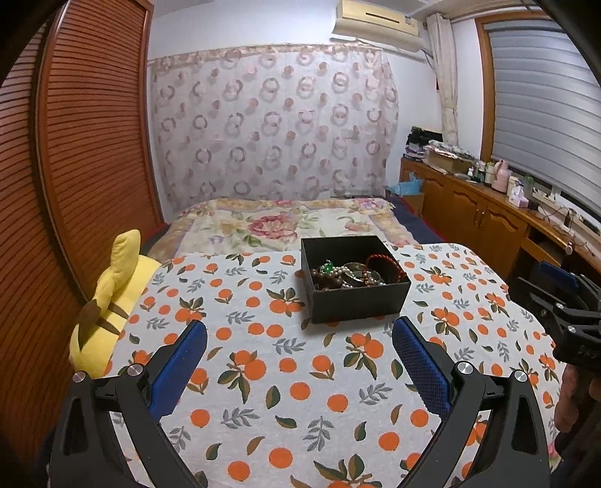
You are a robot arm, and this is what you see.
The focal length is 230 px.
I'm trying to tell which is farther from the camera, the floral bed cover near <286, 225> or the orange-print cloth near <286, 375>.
floral bed cover
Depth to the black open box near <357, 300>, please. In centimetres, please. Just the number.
27.1
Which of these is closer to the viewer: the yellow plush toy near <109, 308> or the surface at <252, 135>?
yellow plush toy near <109, 308>
